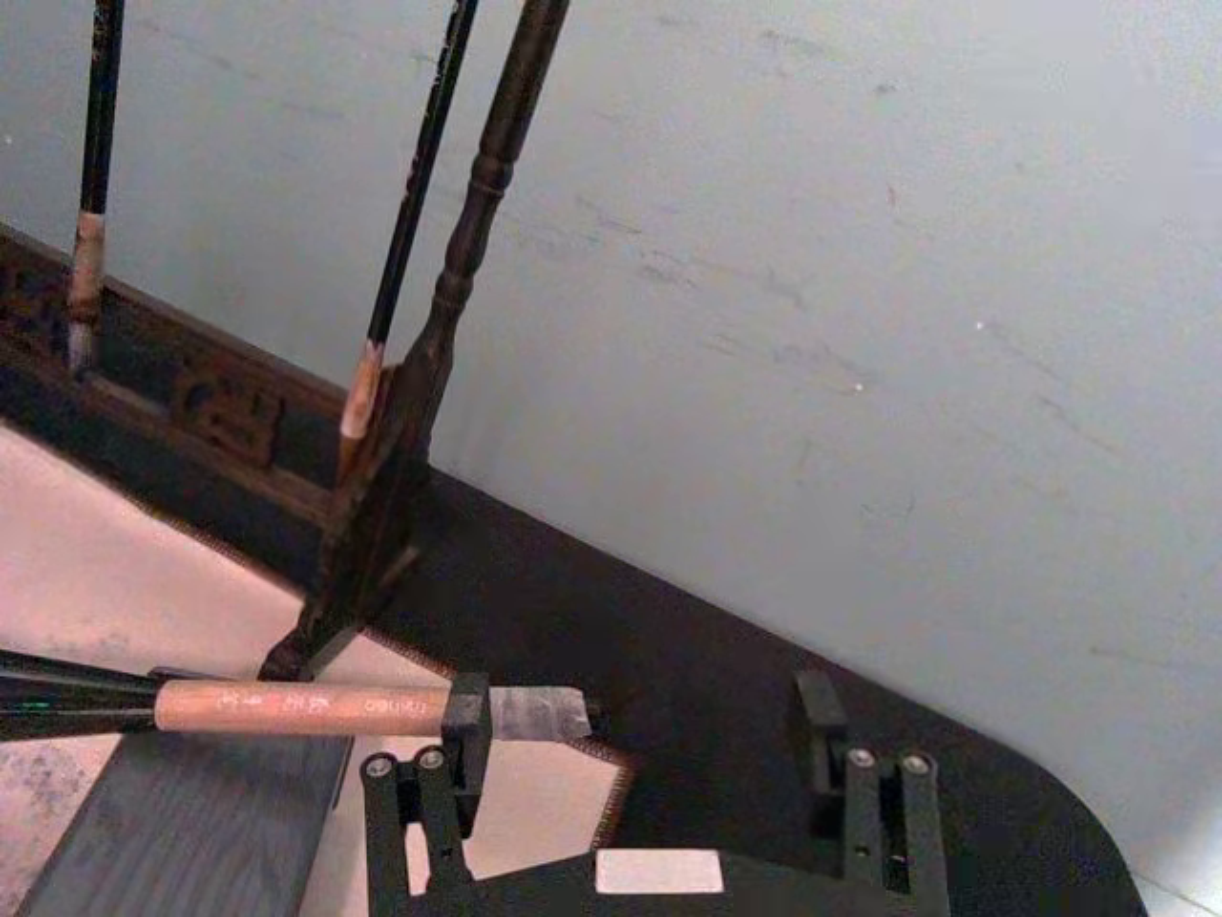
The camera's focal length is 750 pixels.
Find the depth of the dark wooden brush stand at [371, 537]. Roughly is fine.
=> 11 inches
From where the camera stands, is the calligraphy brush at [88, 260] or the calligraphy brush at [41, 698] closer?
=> the calligraphy brush at [41, 698]
